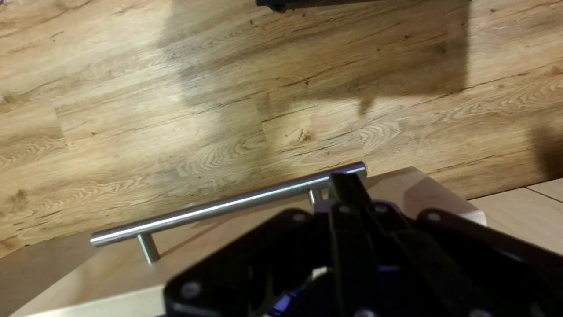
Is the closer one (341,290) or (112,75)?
(341,290)

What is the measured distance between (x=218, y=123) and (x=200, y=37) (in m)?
0.256

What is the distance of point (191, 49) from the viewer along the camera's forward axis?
96.6cm

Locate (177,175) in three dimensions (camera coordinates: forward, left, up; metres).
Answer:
(1.035, 0.342, -0.052)

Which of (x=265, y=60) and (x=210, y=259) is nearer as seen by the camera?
(x=210, y=259)

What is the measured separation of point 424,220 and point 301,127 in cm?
86.6

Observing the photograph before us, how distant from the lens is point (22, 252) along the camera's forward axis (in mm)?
1083

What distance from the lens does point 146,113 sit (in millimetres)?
1010

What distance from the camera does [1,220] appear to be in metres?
1.113

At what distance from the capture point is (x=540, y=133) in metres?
0.927

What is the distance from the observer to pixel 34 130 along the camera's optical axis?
1.050m

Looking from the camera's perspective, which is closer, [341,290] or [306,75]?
[341,290]

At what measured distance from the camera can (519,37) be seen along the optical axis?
88.9cm

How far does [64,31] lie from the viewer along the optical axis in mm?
988

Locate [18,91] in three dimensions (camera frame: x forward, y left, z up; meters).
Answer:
(1.033, 0.848, 0.215)

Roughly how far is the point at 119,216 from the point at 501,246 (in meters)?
1.163

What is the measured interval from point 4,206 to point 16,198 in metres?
0.057
